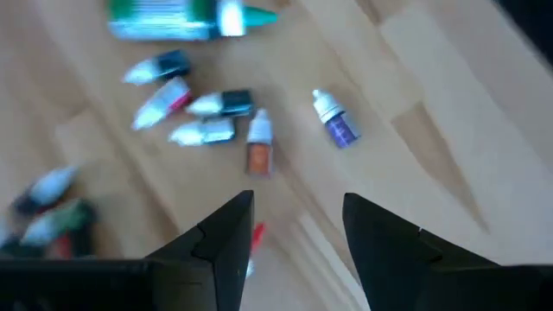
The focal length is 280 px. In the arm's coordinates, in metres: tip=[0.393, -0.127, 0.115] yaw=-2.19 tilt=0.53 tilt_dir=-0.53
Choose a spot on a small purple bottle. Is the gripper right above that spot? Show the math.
Small purple bottle: pixel (336, 123)
Going straight down, the gripper lands at: (299, 207)
Gap right in the picture ≈ 0.027 m
Gap up in the picture ≈ 0.060 m
Picture right, in the arm's axes = (cos(yaw), sin(yaw)) = (cos(-2.19), sin(-2.19)) = (-0.580, -0.814)
Picture up, in the arm's axes = (-sin(yaw), cos(yaw)) = (0.814, -0.580)
Move = gap right × picture right + gap up × picture up = 0.027 × (-0.580, -0.814) + 0.060 × (0.814, -0.580) = (0.033, -0.057) m
Target = tip + move = (0.393, -0.127) + (0.033, -0.057) = (0.426, -0.184) m
Length of the move = √(0.033² + (-0.057)²) = 0.066 m
Lined up (within 0.02 m)? 0.066 ≥ 0.02, so no
